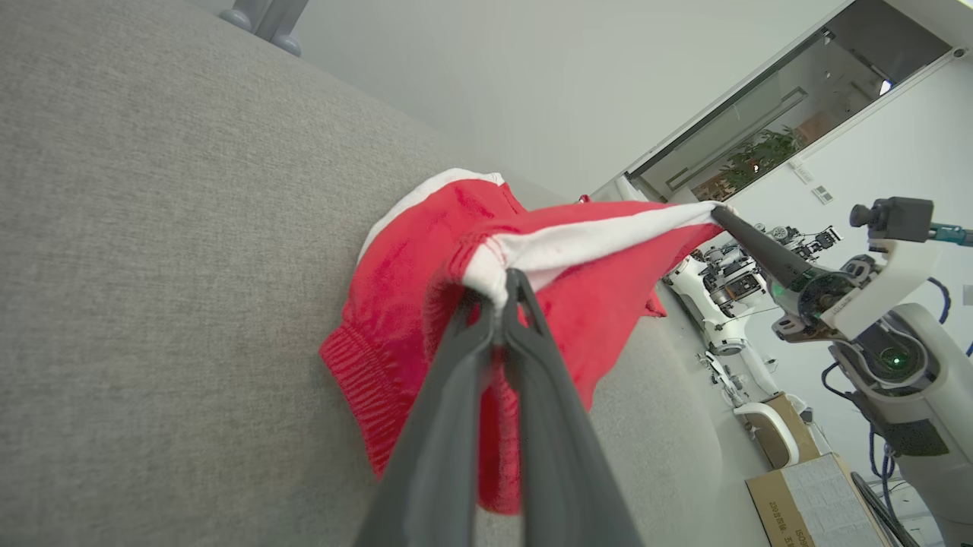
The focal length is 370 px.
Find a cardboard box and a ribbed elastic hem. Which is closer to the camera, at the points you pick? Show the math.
Cardboard box: at (816, 513), depth ≈ 128.6 cm
Ribbed elastic hem: at (359, 363), depth ≈ 16.1 cm
Compare the depths: 16.1 < 128.6
Closer: ribbed elastic hem
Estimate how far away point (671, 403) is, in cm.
45.5
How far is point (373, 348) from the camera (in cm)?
16.4
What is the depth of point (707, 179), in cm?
439.8
